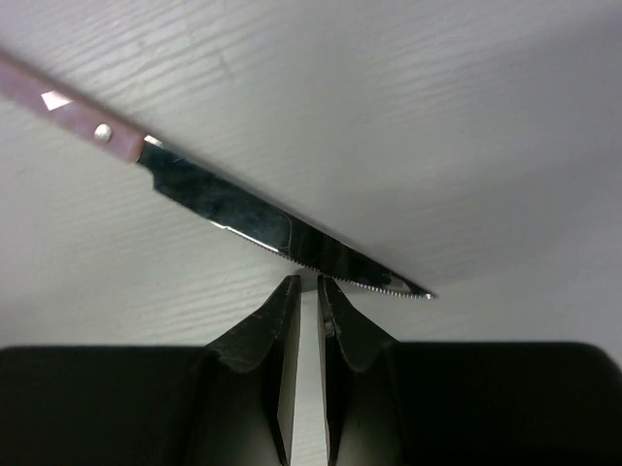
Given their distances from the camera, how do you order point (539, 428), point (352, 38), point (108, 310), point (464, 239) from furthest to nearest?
point (108, 310) > point (464, 239) > point (352, 38) > point (539, 428)

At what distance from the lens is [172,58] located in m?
0.12

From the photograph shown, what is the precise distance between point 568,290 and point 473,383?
0.14 meters

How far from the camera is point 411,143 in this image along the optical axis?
0.13 metres

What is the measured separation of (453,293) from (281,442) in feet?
0.30

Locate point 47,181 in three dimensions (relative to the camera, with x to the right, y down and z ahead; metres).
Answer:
(-0.099, -0.019, 0.144)

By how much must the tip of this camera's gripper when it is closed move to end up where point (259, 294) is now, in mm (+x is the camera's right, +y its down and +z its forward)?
(-19, 5, 6)

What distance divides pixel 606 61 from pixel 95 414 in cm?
15.4

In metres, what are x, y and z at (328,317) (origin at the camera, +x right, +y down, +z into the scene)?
(0.006, 0.023, 0.103)

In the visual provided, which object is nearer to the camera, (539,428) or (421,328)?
(539,428)

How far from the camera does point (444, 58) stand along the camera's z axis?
0.390 ft

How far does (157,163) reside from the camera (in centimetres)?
13.6

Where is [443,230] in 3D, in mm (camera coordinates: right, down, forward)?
(50, 0, 139)

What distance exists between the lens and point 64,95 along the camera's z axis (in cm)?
13.1

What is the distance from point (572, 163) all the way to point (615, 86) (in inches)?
0.99

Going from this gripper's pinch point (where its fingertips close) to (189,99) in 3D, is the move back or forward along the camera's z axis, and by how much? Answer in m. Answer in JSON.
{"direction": "back", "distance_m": 0.020}

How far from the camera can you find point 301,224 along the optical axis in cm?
14.0

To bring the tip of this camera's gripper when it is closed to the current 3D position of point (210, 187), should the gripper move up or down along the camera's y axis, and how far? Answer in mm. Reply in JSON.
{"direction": "up", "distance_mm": 36}

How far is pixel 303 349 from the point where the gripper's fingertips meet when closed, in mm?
32

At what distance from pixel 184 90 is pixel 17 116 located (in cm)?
6.3

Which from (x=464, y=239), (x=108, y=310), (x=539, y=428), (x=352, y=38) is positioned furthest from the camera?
(x=108, y=310)

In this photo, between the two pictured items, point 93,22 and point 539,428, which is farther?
point 93,22

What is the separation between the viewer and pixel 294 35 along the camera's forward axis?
0.392 feet

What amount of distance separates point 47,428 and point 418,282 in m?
0.13

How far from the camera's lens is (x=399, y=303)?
0.497 feet

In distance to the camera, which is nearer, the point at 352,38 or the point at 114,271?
the point at 352,38

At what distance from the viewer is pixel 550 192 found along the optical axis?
5.18 inches
